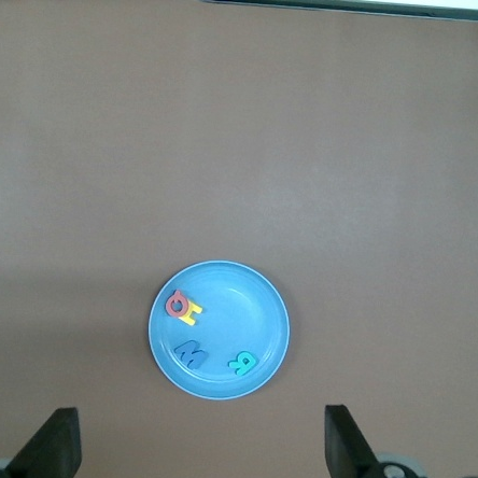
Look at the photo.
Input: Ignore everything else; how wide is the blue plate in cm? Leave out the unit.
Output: 19.8
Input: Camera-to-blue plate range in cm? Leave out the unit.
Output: 60.4
